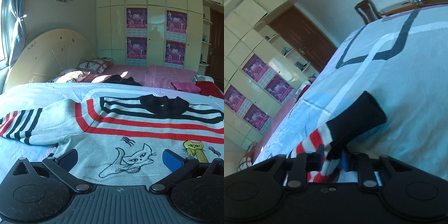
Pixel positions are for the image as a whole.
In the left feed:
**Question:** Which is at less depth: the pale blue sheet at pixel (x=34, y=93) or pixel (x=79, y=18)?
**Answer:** the pale blue sheet at pixel (x=34, y=93)

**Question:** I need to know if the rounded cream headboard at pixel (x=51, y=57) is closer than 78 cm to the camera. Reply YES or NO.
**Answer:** NO

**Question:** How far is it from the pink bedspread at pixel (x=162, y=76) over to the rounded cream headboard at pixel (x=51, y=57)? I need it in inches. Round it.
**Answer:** 50 in

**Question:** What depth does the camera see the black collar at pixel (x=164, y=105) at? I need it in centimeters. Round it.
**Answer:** 34 cm

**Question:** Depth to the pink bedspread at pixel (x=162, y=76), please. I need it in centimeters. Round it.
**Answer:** 133 cm

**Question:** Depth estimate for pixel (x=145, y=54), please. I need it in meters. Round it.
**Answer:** 2.26 m

